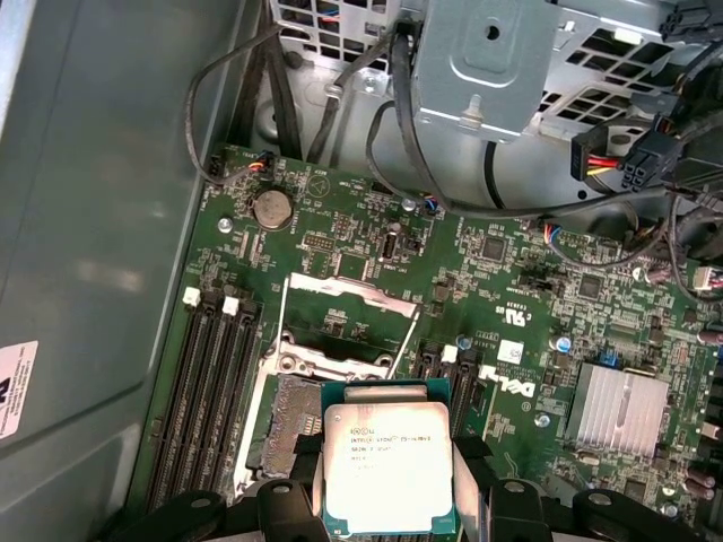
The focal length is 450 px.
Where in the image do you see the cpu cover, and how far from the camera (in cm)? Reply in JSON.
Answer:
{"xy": [342, 324], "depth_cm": 24.5}

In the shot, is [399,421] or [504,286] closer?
[399,421]

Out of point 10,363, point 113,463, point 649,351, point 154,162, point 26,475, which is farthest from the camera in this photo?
point 649,351

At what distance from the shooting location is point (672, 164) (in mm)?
169

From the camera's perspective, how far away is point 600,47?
0.19 metres

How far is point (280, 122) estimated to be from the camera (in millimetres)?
253

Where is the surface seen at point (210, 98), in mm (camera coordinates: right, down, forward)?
(-77, -90, 226)

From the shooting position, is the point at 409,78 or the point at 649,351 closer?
the point at 409,78

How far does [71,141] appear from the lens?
13.1 centimetres

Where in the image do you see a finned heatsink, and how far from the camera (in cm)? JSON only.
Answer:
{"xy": [615, 410], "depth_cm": 23.7}

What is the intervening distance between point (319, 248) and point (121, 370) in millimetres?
113

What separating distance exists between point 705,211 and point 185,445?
12.25 inches

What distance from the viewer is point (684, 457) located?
0.816 ft

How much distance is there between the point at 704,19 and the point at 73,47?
8.16 inches

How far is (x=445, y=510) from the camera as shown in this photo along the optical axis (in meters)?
0.14

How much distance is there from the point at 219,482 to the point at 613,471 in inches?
8.60

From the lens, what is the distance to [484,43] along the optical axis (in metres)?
0.17

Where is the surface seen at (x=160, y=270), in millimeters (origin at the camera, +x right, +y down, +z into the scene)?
(-99, -3, 221)

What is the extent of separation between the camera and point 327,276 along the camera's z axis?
245mm
